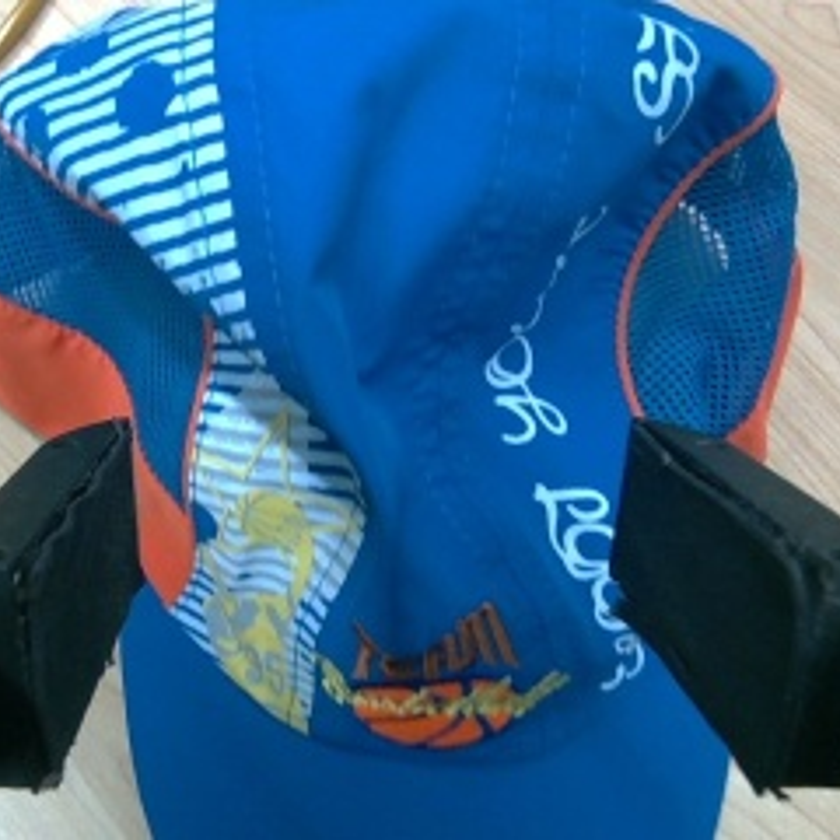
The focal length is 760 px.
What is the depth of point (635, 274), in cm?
14.0
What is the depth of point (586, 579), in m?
0.139
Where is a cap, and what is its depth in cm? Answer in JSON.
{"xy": [383, 236], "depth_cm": 9.6}
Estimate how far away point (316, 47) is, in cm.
10.7
